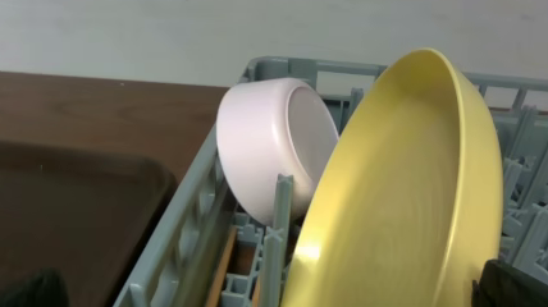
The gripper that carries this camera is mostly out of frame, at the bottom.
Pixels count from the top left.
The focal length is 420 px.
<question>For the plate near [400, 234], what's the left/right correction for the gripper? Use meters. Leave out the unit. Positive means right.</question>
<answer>0.067</answer>
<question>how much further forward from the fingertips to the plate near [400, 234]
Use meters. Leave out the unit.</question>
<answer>0.099</answer>
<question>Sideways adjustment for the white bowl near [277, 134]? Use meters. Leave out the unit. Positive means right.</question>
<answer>0.008</answer>
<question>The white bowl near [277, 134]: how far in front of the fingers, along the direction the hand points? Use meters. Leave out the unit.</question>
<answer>0.186</answer>
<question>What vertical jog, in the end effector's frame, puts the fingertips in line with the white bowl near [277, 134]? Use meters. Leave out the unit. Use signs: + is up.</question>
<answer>-0.037</answer>
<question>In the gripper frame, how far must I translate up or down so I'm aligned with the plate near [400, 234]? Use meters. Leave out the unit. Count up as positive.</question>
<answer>-0.054</answer>
